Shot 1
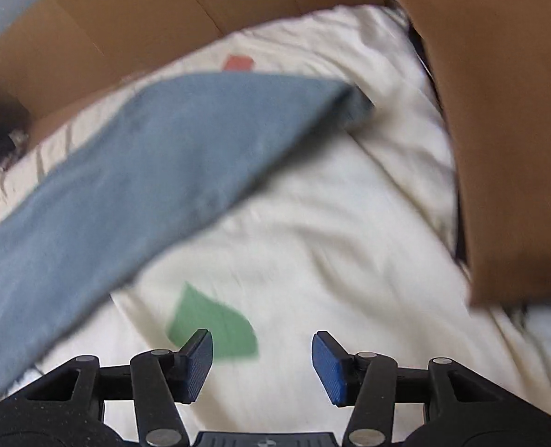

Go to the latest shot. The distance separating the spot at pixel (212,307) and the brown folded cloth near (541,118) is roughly 248 mm.
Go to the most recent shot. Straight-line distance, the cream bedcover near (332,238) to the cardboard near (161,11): 399 mm.
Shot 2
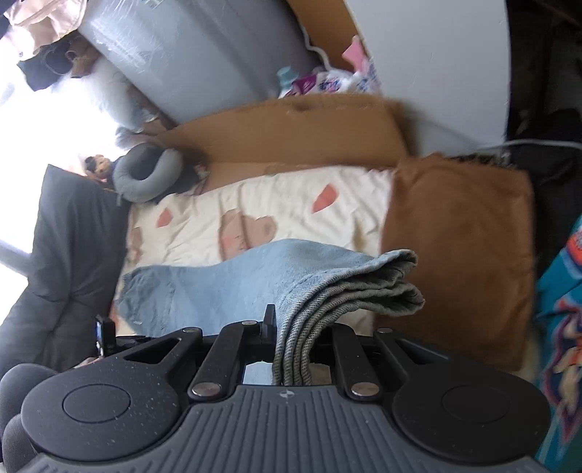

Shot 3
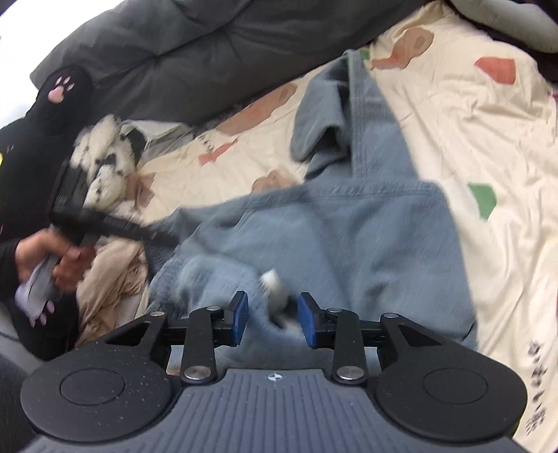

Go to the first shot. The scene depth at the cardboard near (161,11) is 395 mm.
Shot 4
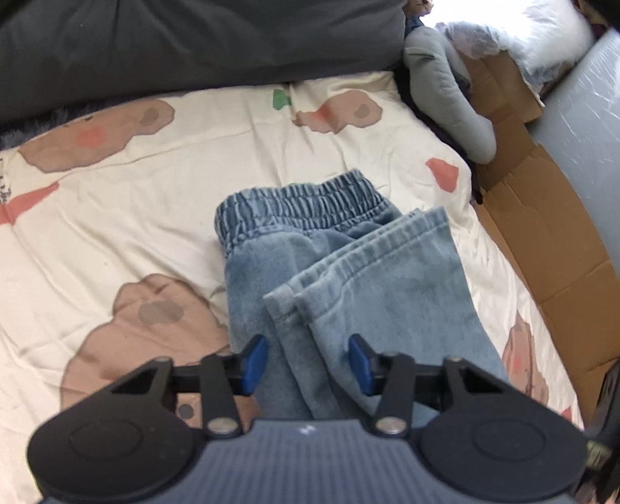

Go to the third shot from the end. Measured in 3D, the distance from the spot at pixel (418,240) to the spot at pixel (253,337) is 360 mm.
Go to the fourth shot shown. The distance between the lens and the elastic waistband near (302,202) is 234 mm.
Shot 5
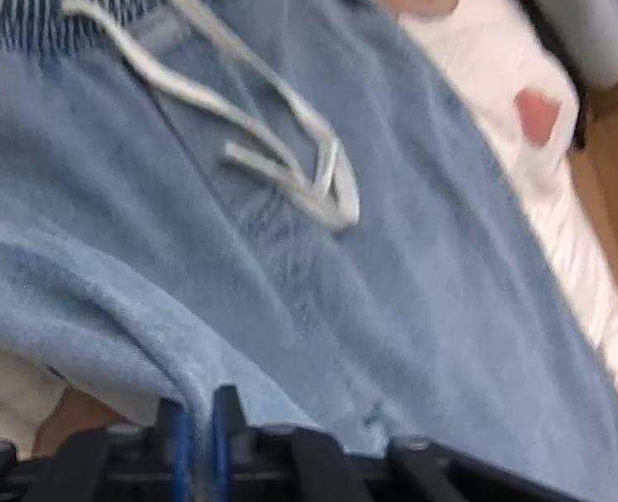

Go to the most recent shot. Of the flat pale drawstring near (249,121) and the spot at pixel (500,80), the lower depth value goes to the flat pale drawstring near (249,121).
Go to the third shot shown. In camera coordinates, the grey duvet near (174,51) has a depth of 456 mm.
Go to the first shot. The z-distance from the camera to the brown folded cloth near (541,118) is 139 mm.
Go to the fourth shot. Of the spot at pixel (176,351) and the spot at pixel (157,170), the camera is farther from the spot at pixel (157,170).
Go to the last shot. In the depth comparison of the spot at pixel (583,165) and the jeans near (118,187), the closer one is the jeans near (118,187).
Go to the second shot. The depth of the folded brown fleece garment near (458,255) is 345 mm.
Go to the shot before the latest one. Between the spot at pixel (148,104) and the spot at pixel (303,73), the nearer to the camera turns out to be the spot at pixel (148,104).
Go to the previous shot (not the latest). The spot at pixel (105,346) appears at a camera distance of 159 mm.
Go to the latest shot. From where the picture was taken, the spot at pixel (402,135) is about 430 mm away.
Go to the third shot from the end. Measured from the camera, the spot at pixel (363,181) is 264 mm away.
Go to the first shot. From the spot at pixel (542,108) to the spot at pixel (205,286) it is 256 mm.
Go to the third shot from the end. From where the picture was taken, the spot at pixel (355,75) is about 303 mm away.
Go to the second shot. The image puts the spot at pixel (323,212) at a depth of 623 mm.
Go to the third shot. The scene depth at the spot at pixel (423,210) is 212 mm.
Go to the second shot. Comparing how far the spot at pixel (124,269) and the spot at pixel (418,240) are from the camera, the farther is the spot at pixel (124,269).
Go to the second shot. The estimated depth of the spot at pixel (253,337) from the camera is 99 mm.
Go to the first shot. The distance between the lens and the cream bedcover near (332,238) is 233 mm.
